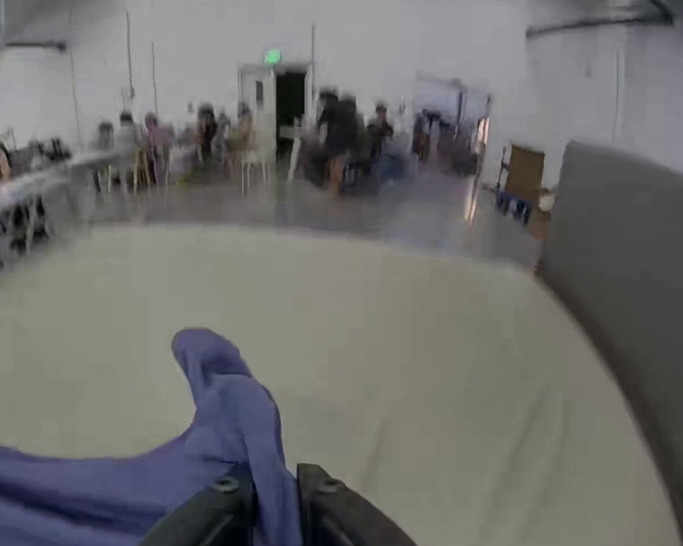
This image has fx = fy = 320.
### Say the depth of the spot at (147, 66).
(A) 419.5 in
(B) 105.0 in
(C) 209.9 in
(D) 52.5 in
(C)

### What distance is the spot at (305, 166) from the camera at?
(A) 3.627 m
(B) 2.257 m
(A)

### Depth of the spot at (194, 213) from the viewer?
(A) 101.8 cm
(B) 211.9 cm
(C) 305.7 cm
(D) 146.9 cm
(C)

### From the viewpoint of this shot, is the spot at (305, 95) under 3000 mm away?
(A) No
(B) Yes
(A)

